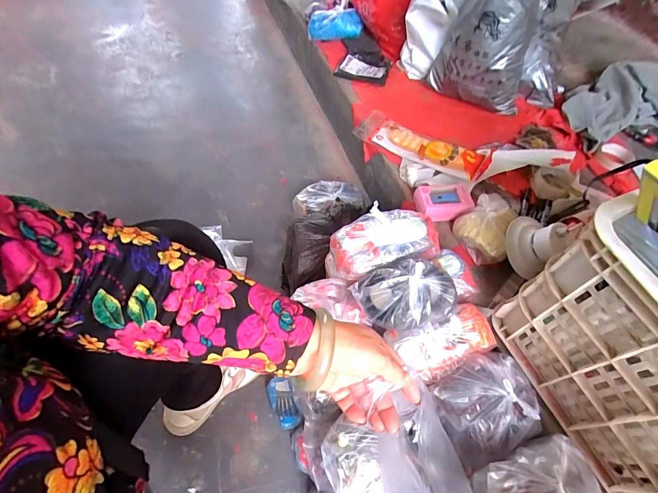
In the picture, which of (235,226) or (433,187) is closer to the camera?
(433,187)

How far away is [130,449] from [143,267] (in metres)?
0.218

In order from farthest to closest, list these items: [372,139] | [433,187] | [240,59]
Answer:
[240,59] > [372,139] > [433,187]

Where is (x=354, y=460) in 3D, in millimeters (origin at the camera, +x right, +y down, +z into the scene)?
(36, 303, 502)

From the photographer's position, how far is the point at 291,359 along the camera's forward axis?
1.026 ft

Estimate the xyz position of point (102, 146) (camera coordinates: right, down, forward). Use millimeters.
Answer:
(-760, -337, 1192)

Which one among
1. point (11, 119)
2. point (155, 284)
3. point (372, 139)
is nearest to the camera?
point (155, 284)

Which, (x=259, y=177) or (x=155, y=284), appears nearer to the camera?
(x=155, y=284)

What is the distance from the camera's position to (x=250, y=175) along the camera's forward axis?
1.060 m

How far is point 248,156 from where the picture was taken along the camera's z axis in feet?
3.606

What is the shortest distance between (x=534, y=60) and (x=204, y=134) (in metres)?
0.981

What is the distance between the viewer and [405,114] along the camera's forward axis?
3.128 ft

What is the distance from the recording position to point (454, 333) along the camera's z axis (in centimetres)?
58.7

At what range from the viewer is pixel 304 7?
4.146 feet

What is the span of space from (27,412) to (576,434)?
0.664m

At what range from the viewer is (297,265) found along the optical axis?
777 mm

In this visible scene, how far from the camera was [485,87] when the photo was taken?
2.983 ft

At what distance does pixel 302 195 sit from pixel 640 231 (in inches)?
26.51

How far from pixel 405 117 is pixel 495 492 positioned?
0.829 m

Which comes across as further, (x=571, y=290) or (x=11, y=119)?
(x=11, y=119)

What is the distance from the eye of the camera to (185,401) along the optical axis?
60.2cm

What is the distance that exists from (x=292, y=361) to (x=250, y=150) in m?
0.921

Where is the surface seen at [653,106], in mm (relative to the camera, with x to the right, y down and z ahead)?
(852, -368, 933)
